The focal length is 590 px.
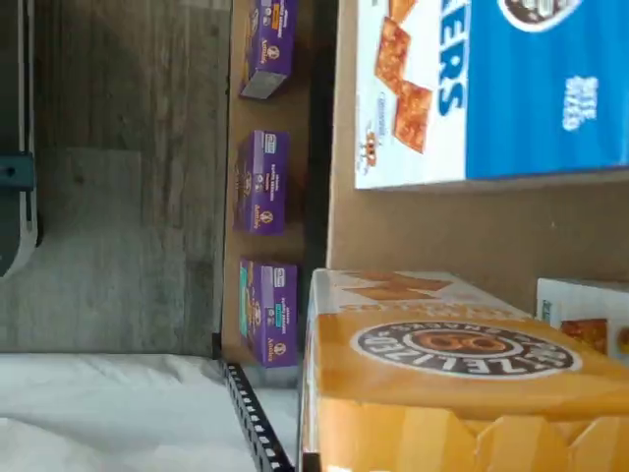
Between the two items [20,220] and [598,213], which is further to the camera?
[20,220]

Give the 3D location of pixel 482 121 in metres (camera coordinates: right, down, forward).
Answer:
(0.055, -0.043, 0.206)

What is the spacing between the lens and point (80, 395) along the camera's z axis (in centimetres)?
95.9

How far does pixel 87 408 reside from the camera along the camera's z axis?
96.4 cm

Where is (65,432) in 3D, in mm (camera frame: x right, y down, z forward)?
(-409, 294, 948)

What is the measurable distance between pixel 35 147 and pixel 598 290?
2.978 feet

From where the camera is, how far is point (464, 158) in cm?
21.8

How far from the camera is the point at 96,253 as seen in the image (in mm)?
1000

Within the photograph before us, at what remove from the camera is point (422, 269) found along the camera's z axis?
1.179 ft

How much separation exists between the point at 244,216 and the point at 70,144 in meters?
0.36

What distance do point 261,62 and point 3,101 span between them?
0.31 m

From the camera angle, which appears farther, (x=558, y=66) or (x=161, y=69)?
(x=161, y=69)

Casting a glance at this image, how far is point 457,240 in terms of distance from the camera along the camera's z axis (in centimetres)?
36.3

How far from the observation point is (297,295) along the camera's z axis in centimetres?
81.3

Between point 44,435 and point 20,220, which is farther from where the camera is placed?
point 44,435

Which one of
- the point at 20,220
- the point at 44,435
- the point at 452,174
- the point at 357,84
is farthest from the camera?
the point at 44,435

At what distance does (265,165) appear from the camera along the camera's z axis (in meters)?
0.79

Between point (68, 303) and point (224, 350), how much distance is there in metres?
0.27

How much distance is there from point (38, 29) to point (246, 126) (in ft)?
1.19

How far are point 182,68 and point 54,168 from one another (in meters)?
0.27

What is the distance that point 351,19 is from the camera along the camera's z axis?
1.116 ft

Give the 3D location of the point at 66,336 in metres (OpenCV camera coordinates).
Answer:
(-0.427, 0.150, 0.994)

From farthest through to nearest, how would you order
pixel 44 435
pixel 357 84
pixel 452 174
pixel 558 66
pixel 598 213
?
pixel 44 435
pixel 598 213
pixel 357 84
pixel 452 174
pixel 558 66
